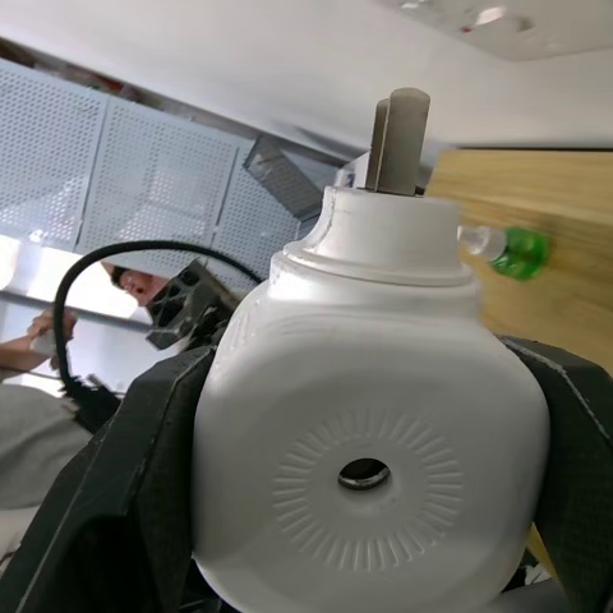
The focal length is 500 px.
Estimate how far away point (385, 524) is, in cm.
7.9
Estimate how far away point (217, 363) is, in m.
0.078
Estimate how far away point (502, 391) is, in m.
0.073
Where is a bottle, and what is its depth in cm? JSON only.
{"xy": [369, 452], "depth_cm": 7.6}
